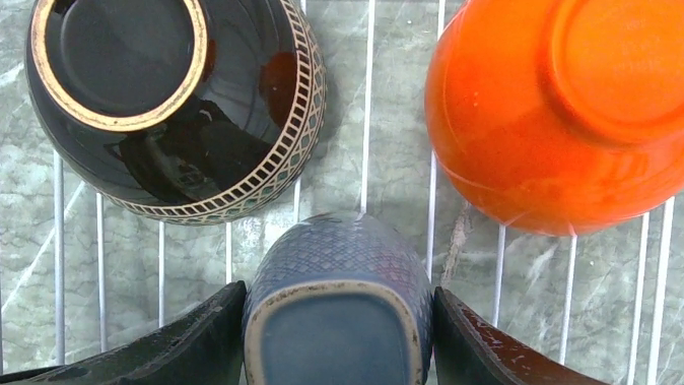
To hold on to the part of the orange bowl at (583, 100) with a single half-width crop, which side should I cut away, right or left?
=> left
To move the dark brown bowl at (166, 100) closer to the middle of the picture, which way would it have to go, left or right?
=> right
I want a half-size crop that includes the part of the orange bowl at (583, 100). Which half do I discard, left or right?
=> left
